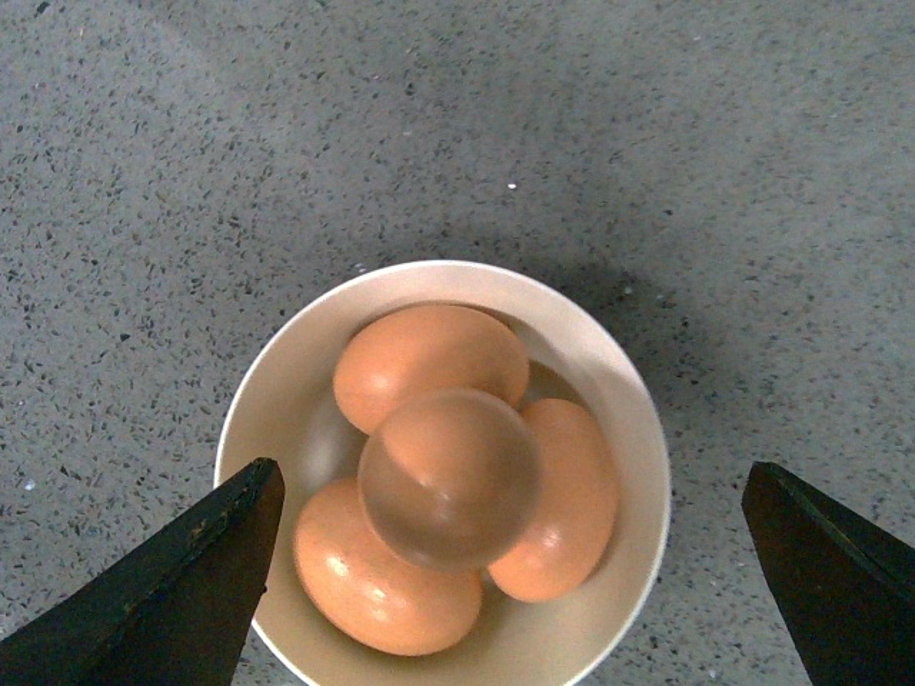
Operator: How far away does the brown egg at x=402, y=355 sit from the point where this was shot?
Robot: 0.157 metres
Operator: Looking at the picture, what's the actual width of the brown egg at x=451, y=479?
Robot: 0.039 metres
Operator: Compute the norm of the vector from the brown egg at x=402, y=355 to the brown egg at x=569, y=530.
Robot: 0.065 metres
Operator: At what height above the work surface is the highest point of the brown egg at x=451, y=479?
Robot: 0.082 metres
